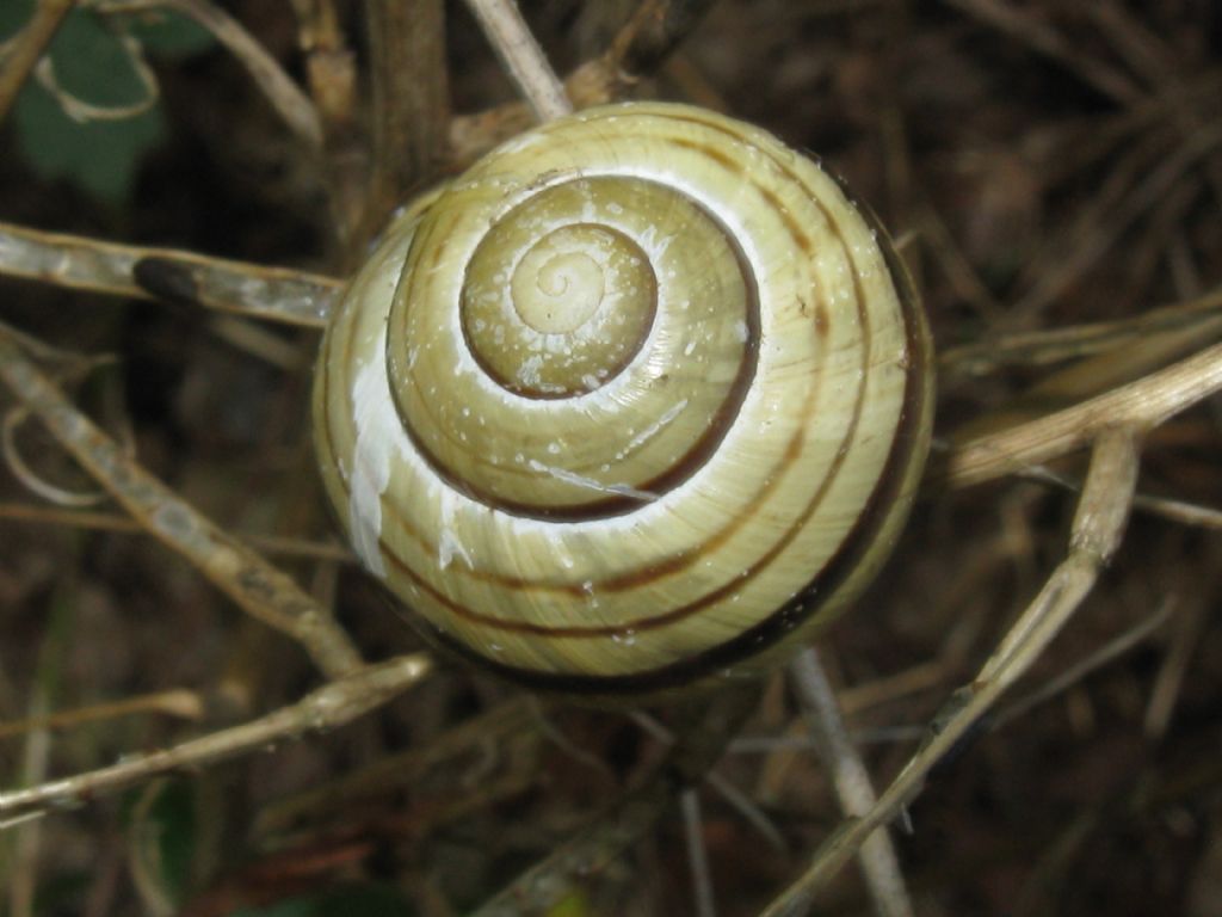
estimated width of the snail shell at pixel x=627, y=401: 2.1 cm
